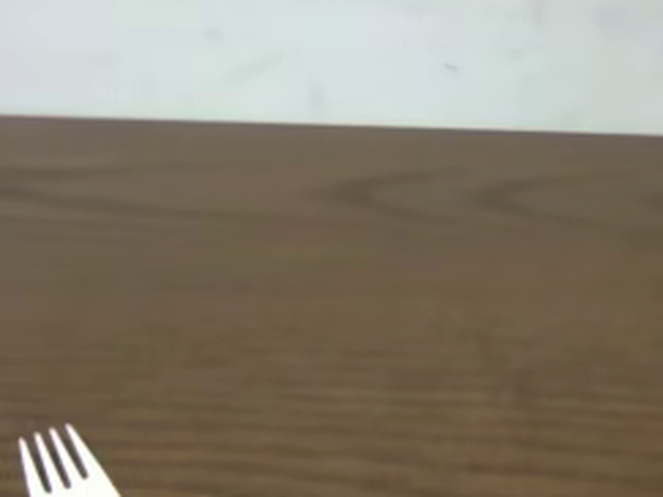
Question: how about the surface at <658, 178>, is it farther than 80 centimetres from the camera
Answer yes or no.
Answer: no

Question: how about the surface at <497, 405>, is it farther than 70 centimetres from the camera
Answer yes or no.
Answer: no

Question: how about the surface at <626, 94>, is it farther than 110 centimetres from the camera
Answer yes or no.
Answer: no

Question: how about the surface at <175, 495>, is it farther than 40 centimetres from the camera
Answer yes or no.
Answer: no

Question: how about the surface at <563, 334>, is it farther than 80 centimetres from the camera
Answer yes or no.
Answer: no

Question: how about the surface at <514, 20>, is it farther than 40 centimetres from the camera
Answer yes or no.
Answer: yes

